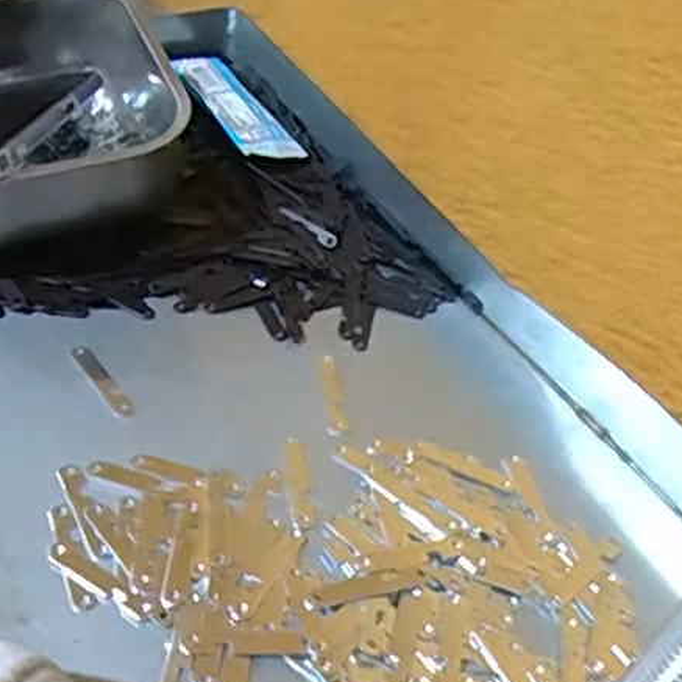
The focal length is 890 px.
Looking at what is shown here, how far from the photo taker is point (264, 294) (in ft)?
1.652

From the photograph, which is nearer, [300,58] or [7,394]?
[7,394]

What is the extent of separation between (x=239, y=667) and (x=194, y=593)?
0.037 meters

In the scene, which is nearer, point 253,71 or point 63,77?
point 63,77

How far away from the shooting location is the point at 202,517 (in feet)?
1.270

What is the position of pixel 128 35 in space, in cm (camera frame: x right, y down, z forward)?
(-13.2, -18.4, 56.9)

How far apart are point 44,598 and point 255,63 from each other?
42.8 centimetres

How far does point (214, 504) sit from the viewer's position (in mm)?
395

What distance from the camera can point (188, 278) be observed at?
0.502 meters

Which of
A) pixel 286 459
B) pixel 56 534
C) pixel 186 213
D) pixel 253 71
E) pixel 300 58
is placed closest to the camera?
pixel 56 534

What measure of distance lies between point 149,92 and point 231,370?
0.219 m

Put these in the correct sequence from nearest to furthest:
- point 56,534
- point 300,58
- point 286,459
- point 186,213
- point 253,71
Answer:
1. point 56,534
2. point 286,459
3. point 186,213
4. point 253,71
5. point 300,58

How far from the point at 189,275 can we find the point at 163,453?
0.411 ft

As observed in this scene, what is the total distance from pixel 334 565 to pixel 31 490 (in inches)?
5.53

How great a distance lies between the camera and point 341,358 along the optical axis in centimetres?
48.0

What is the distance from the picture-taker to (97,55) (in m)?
0.579

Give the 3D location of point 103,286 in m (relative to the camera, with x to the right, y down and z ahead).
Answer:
(-0.132, -0.030, 0.494)

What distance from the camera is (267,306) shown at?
19.58 inches

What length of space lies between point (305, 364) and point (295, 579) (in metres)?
0.133

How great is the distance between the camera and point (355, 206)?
0.565 meters

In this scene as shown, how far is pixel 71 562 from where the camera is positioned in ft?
1.187

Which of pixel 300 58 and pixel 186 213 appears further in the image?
pixel 300 58

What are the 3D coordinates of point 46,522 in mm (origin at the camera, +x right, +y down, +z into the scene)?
(-130, 79, 376)
